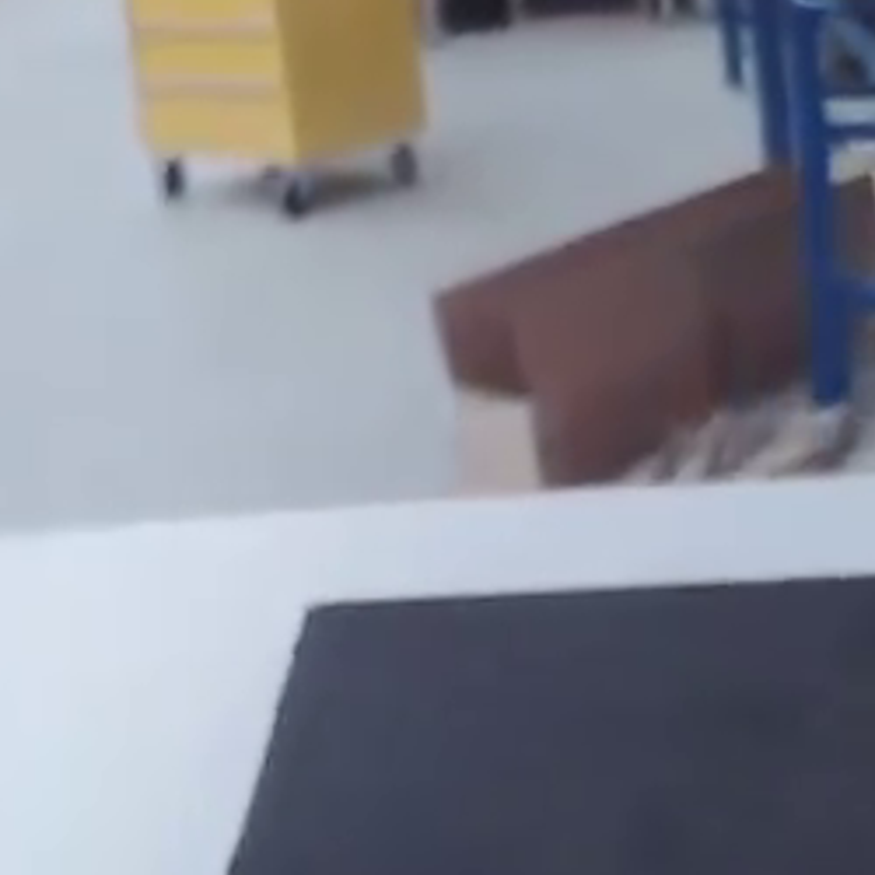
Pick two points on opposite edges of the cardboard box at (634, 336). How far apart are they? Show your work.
Actual size ≈ 37.5 cm
Endpoints: (596, 231), (672, 438)
Apparent size = sqrt((672 - 596)^2 + (438 - 231)^2) = 221 px
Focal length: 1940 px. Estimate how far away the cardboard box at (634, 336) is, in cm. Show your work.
Distance from the camera = focal length * actual size / apparent size = 1940 * 37.5 / 221 = 329.2 cm
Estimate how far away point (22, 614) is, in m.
1.061
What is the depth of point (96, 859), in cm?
82.6
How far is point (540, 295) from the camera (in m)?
2.889
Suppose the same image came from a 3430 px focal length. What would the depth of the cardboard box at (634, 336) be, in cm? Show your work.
Distance from the camera = focal length * actual size / apparent size = 3430 * 37.5 / 221 = 582.0 cm
